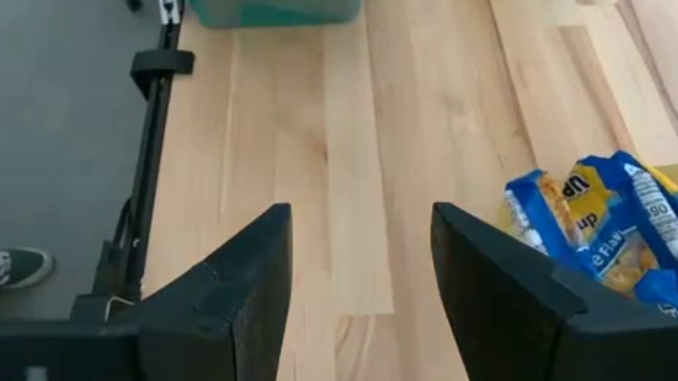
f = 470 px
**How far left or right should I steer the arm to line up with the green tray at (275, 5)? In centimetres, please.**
6 cm left

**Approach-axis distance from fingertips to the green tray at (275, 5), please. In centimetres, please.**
approximately 39 cm

